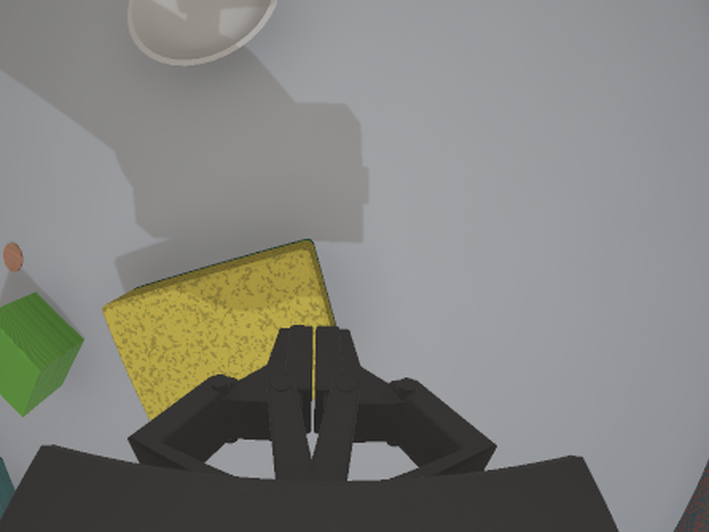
Question: Required end-effector translation to the spot at 521,215 (m)?
Answer: right: 0.109 meters, up: 0.021 meters, forward: 0.081 meters

Question: how do i move the hand so it points straight at the cube at 26,351, left/right and up/down
(Unit: m)
Answer: left: 0.154 meters, down: 0.037 meters

Question: Is the sponge at 215,320 on the gripper's right or left side?
Answer: left

Question: lateral/vertical alignment correction for the spot at 8,174
(Unit: m)
Answer: left: 0.198 meters, up: 0.047 meters

